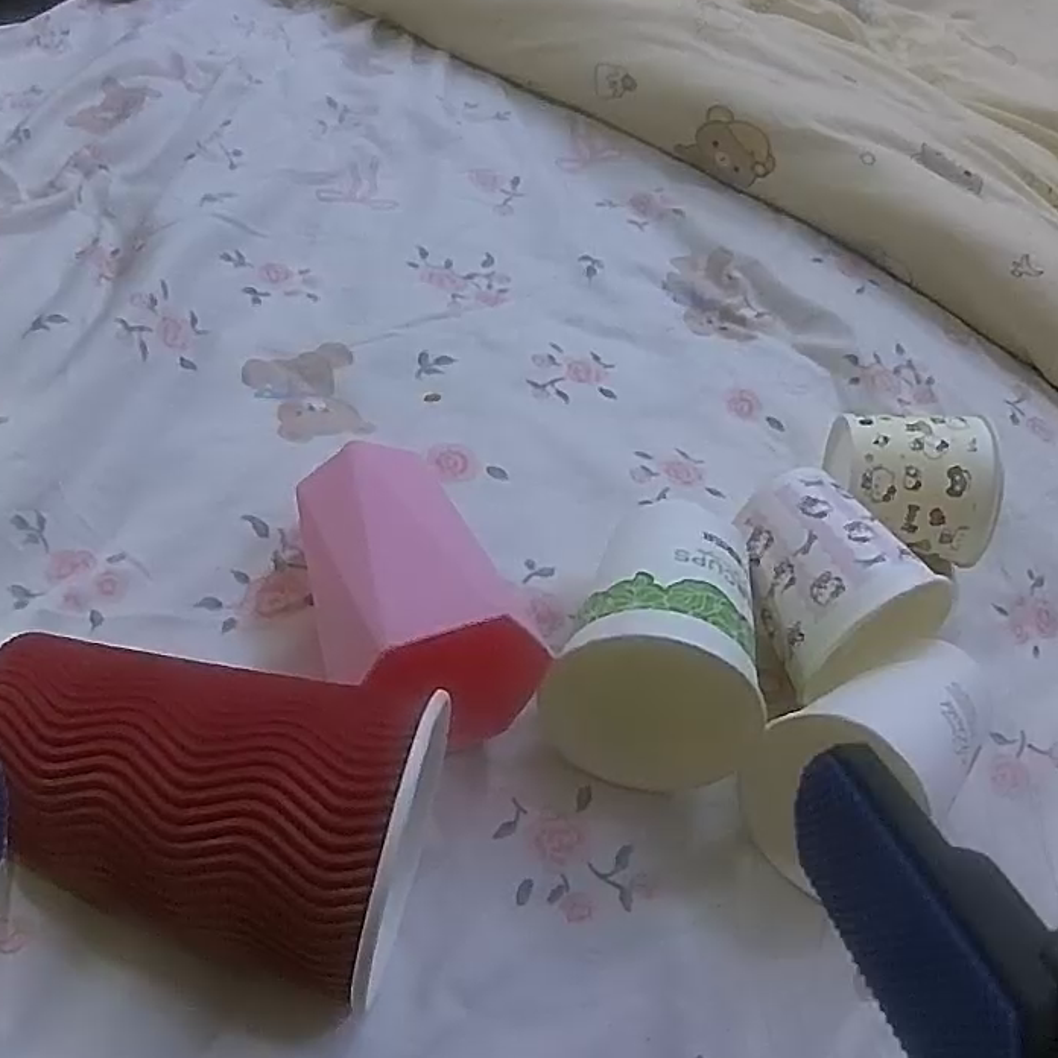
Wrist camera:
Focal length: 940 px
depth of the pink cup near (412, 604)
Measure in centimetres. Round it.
26cm from the camera.
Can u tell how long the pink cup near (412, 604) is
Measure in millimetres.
Around 106mm long.
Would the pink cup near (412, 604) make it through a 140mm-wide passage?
yep
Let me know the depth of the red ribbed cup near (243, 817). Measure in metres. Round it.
I'd say 0.20m.
